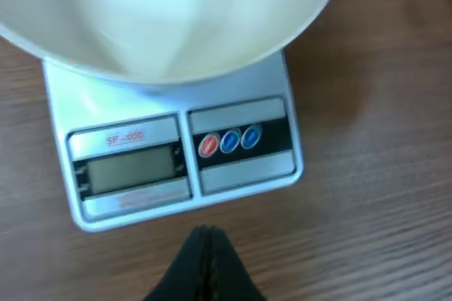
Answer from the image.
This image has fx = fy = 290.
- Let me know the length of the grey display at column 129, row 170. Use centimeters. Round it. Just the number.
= 5
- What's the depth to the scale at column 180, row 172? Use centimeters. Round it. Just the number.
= 18
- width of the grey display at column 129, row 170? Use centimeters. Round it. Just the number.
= 2
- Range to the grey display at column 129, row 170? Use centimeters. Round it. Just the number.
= 18
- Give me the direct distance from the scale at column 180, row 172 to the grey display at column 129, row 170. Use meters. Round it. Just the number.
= 0.03
